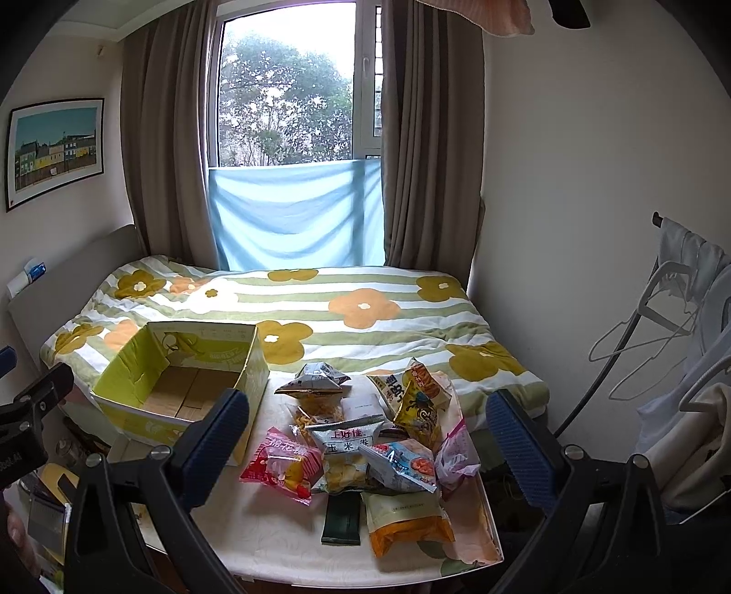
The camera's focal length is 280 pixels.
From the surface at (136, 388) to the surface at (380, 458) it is 52 centimetres.
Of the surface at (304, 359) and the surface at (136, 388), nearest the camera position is the surface at (136, 388).
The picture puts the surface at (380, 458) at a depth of 33 centimetres.
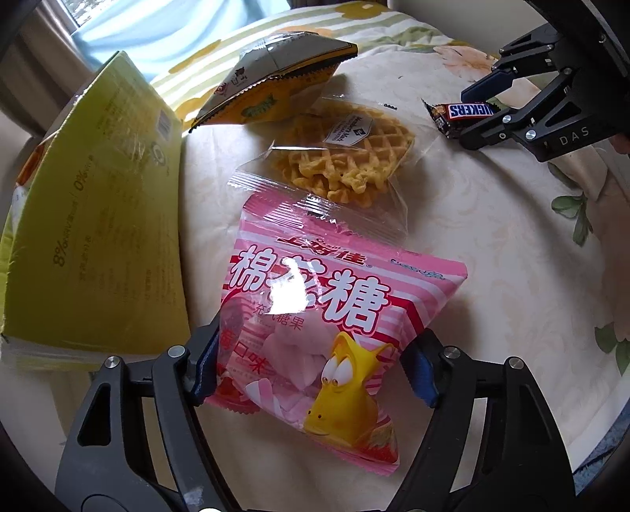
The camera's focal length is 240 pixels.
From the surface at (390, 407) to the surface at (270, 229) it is 12 centimetres.
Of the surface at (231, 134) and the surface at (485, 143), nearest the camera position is the surface at (485, 143).
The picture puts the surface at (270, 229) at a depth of 10 centimetres.
